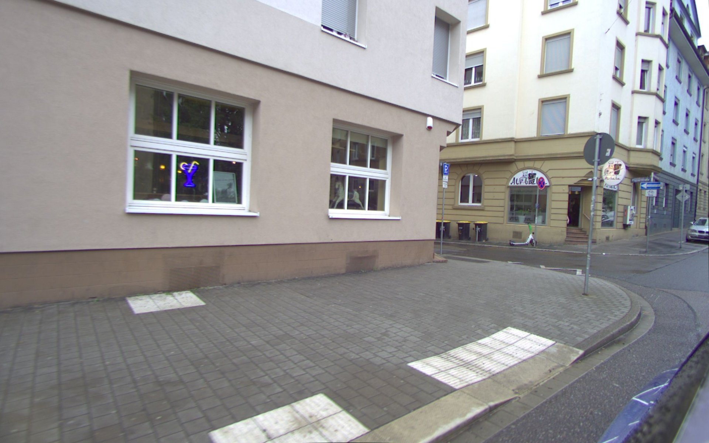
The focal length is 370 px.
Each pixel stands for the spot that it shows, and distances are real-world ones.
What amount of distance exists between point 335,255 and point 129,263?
386 centimetres

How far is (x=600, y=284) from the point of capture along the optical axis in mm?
7742

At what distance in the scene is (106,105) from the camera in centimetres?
524

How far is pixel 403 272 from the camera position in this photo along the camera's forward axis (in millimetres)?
8106

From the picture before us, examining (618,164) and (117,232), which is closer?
(117,232)

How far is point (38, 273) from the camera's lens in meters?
4.86

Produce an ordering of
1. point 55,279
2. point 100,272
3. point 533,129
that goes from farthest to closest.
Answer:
point 533,129, point 100,272, point 55,279

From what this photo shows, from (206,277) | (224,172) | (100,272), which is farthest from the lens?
(224,172)

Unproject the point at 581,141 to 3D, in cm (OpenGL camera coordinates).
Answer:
(1131, 357, -1793)

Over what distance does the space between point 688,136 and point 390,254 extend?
115 ft

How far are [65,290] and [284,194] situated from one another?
362 cm

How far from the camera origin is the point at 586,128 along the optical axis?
58.3 feet

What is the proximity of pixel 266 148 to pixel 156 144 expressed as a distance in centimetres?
180

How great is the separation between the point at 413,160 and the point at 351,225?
8.12 ft

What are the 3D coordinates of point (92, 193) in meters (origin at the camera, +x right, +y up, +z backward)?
(-3.64, 0.32, -5.18)

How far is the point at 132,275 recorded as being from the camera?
219 inches

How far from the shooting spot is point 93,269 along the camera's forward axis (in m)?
5.24

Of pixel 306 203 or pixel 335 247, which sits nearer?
pixel 306 203

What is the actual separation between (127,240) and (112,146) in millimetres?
1336

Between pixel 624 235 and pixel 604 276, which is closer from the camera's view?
pixel 604 276

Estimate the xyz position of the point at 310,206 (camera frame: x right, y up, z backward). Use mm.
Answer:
(-797, 221, -7462)

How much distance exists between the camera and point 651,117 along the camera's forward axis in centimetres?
2103

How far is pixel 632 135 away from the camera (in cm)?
2083
